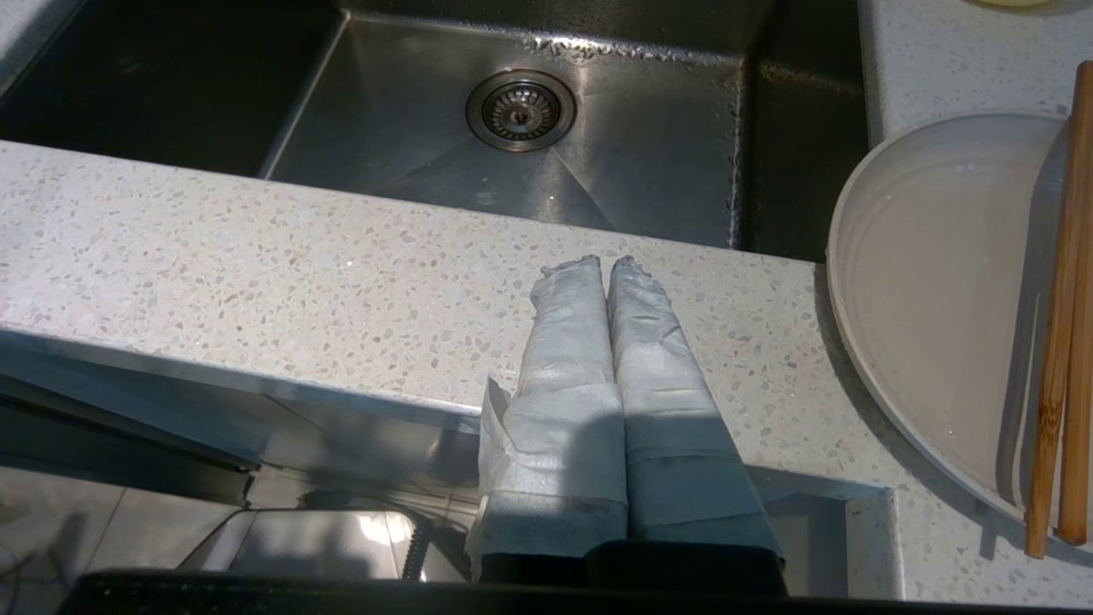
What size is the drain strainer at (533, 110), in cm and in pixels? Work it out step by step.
True size ~ 11.7 cm
Edges: (466, 110), (574, 110)
Size in the image = 574 - 466 = 108 px
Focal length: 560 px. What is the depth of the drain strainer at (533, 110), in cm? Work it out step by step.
Distance from the camera = focal length * true size / size in the image = 560 * 11.7 / 108 = 60.7 cm
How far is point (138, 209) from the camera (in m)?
0.277
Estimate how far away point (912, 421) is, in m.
0.208
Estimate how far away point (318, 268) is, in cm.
26.2
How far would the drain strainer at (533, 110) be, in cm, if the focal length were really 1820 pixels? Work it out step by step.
Distance from the camera = focal length * true size / size in the image = 1820 * 11.7 / 108 = 197.2 cm
